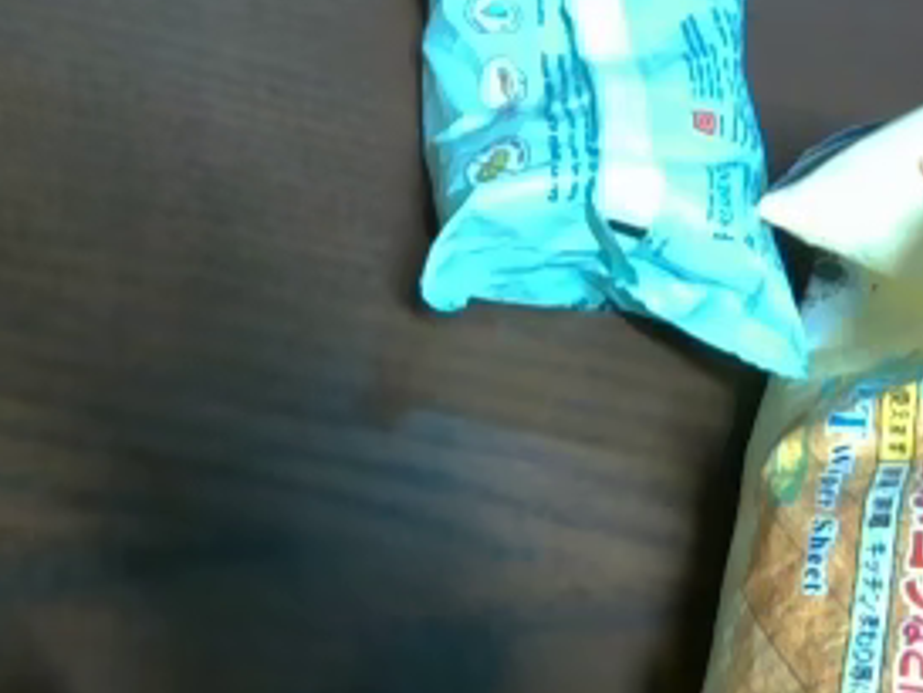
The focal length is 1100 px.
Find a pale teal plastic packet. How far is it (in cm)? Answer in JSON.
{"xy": [596, 147], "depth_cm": 22.0}
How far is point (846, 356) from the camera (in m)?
0.21
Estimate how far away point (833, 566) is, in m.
0.18
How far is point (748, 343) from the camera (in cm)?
22.0
